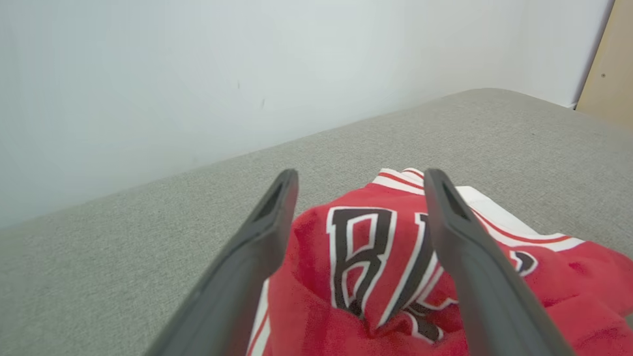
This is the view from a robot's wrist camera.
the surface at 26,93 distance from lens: 36.4 cm
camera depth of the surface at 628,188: 29.3 cm
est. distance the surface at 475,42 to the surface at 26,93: 78.5 cm
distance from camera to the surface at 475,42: 67.9 cm
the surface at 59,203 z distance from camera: 43.0 cm
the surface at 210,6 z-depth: 40.7 cm
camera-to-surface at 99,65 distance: 38.4 cm
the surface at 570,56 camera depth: 94.1 cm
